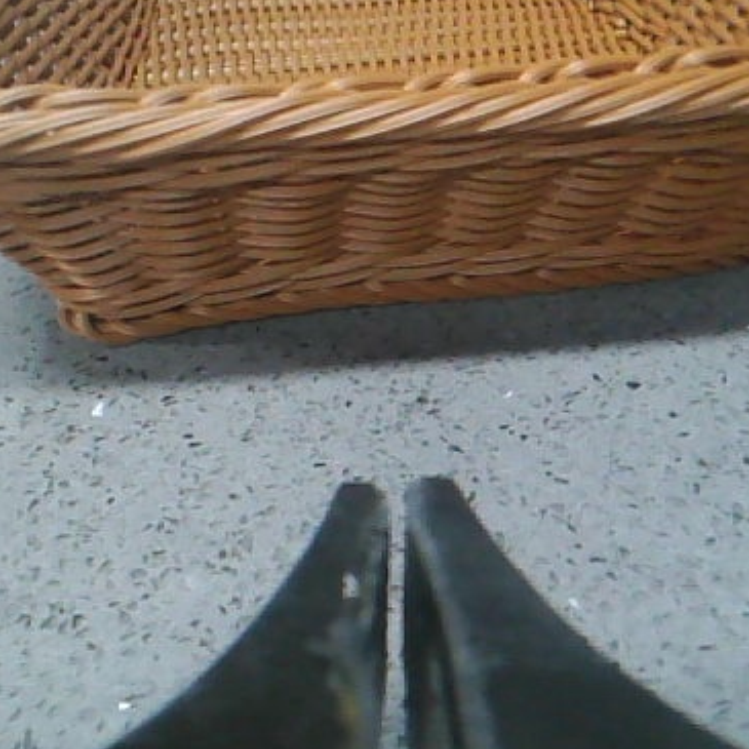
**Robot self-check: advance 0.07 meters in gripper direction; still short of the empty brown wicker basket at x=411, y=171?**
yes

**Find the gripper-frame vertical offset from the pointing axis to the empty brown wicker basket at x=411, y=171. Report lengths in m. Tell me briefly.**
Estimate: 0.030 meters up.

